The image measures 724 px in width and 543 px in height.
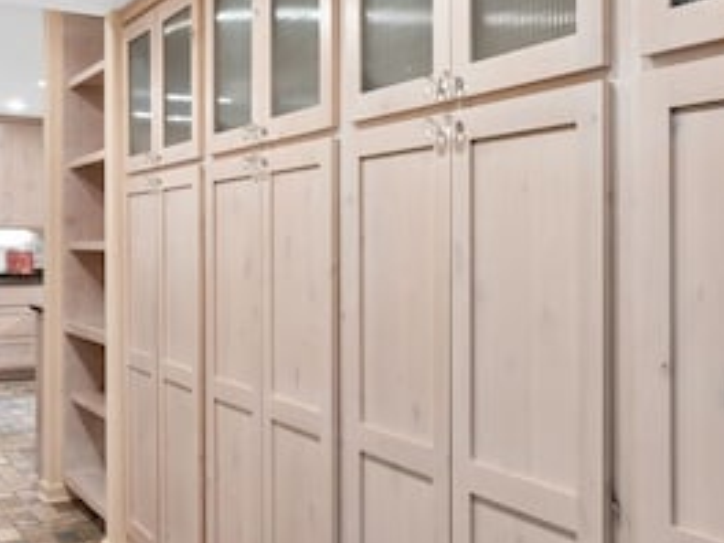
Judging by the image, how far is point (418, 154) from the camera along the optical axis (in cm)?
199

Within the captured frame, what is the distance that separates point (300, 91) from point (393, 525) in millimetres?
1136

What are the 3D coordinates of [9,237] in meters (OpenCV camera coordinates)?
(-3.46, -0.35, 9.72)

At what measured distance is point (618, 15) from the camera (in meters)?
1.47

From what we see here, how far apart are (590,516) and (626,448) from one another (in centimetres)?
14

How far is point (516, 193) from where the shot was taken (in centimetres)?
170

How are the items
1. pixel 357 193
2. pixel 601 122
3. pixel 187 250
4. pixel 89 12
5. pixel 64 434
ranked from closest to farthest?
pixel 601 122
pixel 357 193
pixel 187 250
pixel 89 12
pixel 64 434

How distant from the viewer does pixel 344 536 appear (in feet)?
7.56

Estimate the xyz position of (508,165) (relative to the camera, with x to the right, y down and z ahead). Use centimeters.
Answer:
(28, -20, 172)

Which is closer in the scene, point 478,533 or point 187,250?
point 478,533

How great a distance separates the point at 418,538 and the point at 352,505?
0.28m

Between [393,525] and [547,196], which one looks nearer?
[547,196]

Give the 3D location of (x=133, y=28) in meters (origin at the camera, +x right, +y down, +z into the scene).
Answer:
(-0.89, -0.96, 3.81)

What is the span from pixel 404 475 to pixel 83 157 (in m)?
3.00

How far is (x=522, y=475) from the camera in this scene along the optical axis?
170 cm

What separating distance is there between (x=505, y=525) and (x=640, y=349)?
507 millimetres

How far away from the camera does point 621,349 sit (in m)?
1.48

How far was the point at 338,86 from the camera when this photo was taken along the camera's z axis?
229 centimetres

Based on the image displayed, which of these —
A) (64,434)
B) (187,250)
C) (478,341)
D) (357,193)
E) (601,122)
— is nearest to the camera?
(601,122)

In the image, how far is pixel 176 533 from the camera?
133 inches

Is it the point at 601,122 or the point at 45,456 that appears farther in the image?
the point at 45,456

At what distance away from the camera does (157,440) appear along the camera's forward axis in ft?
11.5

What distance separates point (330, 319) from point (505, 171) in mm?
746
